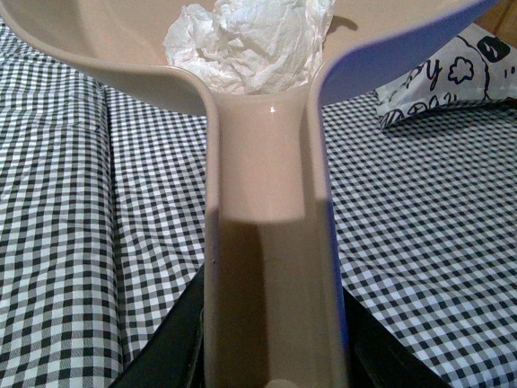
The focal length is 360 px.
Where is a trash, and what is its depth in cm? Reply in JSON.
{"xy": [249, 43], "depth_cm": 14.1}
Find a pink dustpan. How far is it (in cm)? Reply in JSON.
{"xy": [270, 237], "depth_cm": 9.4}
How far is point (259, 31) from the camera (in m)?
0.141
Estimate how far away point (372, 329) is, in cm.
7.8
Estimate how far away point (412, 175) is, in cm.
71.8
